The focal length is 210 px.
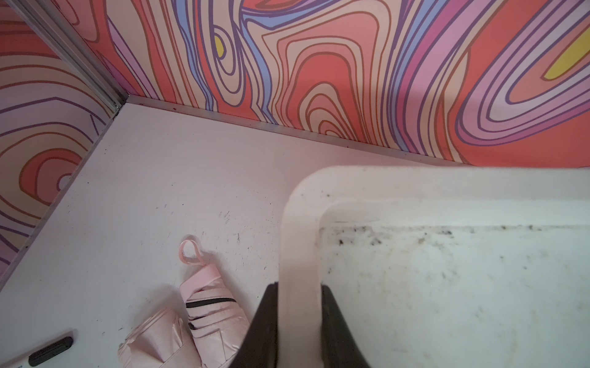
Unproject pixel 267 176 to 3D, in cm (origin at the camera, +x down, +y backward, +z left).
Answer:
(-0.8, -38.9, 5.4)

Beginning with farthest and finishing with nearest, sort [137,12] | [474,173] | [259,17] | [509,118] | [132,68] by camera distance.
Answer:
[132,68] > [509,118] > [137,12] > [259,17] > [474,173]

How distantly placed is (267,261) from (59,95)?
1.540 feet

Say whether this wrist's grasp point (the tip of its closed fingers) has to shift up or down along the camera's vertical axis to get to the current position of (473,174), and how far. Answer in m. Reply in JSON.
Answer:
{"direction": "up", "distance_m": 0.053}

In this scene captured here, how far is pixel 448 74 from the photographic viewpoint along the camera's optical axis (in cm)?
30.8

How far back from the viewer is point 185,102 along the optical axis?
45.7cm

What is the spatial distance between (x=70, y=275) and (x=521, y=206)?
49.8 cm

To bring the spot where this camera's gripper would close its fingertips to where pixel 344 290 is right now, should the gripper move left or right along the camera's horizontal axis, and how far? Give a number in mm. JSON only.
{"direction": "right", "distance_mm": 22}

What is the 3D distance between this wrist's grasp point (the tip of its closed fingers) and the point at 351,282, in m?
0.027

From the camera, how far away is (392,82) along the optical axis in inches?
13.13

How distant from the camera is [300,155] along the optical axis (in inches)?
16.22

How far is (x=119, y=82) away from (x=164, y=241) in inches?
14.08

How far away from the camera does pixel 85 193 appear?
0.354 metres

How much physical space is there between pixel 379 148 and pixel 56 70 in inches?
24.50

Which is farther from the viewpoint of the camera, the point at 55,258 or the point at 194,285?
the point at 55,258

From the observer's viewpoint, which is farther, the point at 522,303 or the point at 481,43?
the point at 481,43

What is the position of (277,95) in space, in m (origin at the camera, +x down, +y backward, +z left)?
(-0.153, -0.395, 0.036)

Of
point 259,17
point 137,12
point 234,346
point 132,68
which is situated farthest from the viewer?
point 132,68

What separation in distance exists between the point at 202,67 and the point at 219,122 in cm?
9.8

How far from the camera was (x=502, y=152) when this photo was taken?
1.348ft

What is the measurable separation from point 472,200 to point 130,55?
528 mm

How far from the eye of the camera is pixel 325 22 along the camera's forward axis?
0.923 feet

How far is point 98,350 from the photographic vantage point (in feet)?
0.900

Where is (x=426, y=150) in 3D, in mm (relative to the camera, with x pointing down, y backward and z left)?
(-61, -443, -280)

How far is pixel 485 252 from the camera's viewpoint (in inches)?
4.28

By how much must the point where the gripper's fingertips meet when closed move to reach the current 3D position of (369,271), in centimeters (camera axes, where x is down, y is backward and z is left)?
(-0.9, -0.5, -3.6)

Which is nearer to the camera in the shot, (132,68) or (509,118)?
(509,118)
